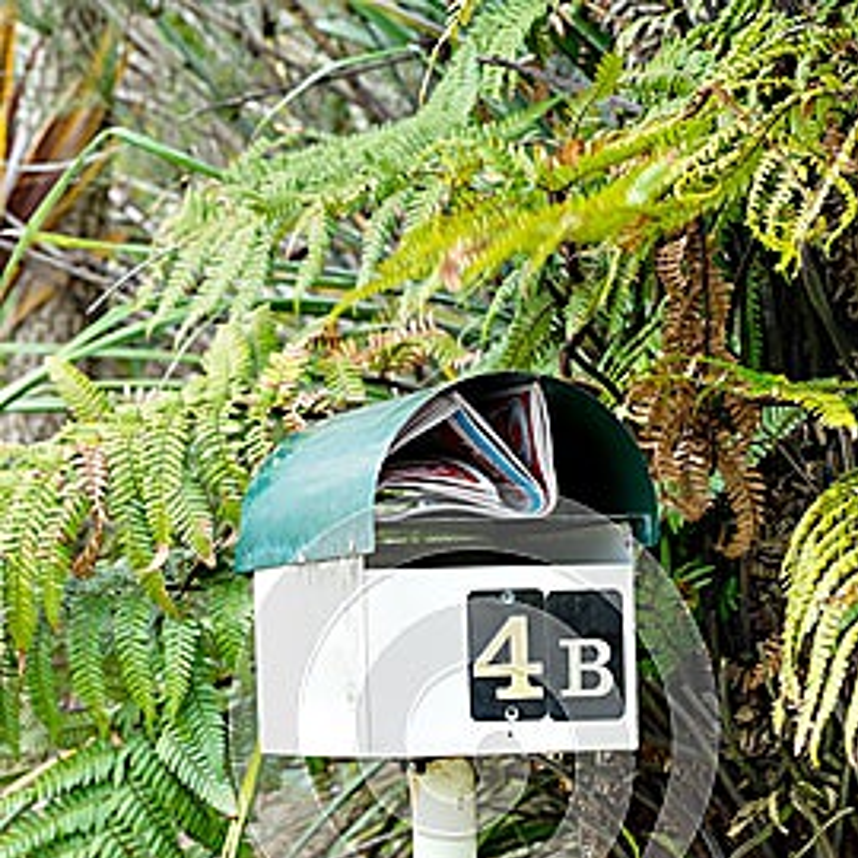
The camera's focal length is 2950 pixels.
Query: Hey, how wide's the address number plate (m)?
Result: about 0.12 m
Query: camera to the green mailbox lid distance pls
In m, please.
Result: about 2.26 m
